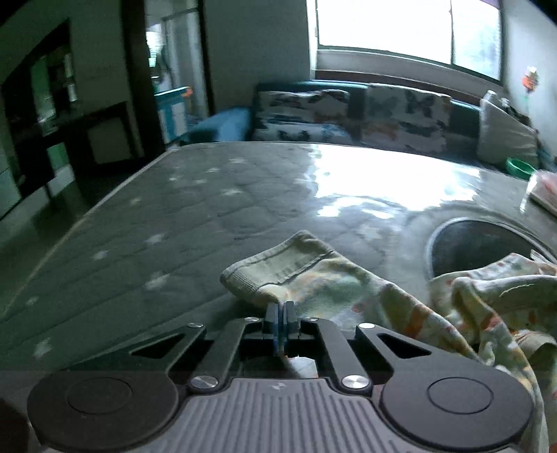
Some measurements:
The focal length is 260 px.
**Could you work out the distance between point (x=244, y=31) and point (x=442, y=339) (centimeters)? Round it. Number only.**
210

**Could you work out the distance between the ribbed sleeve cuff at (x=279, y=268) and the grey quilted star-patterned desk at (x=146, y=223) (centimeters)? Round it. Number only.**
20

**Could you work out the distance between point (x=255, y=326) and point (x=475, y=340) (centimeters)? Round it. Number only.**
16

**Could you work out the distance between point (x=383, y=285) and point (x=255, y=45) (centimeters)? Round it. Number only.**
199

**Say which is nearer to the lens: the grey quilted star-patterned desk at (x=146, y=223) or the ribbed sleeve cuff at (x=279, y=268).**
ribbed sleeve cuff

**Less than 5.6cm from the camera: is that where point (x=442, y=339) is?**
no

